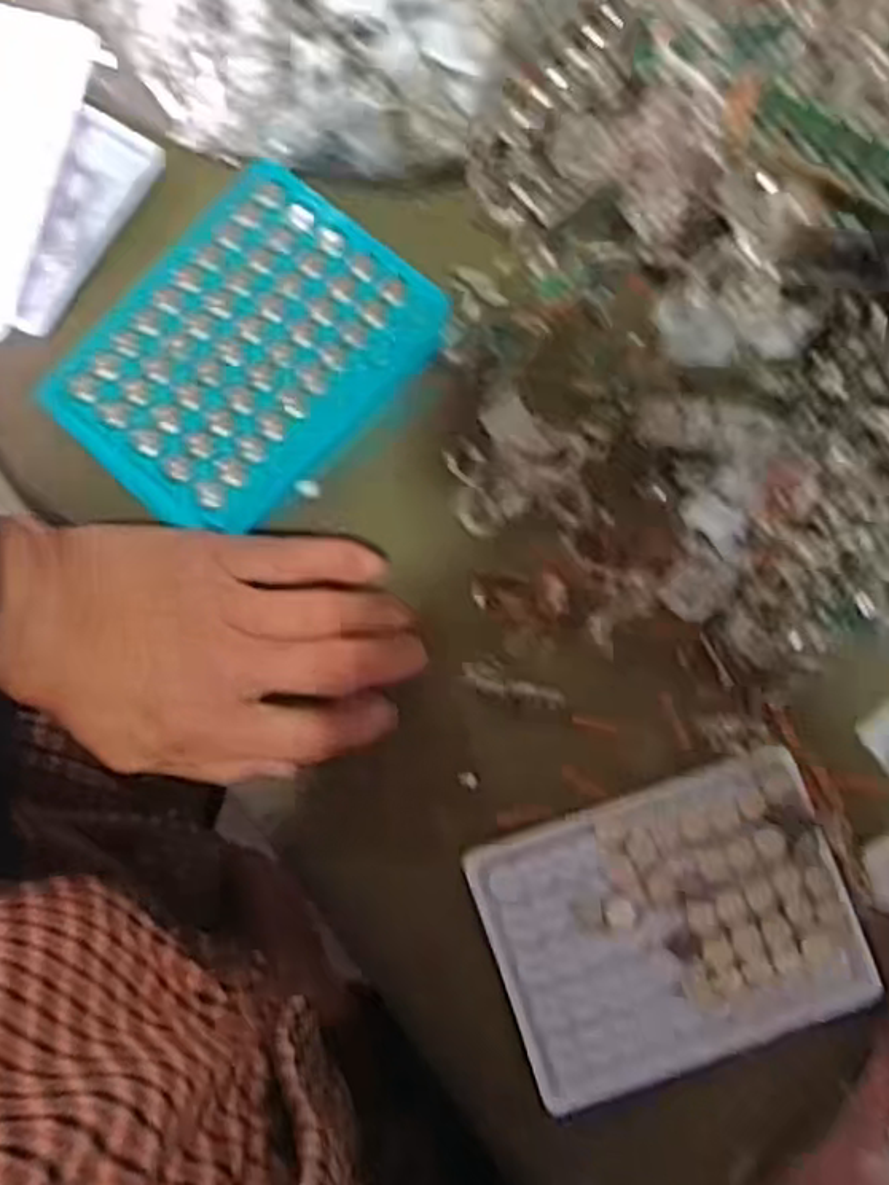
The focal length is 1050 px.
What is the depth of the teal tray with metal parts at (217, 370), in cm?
41.0
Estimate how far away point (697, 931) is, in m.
0.380
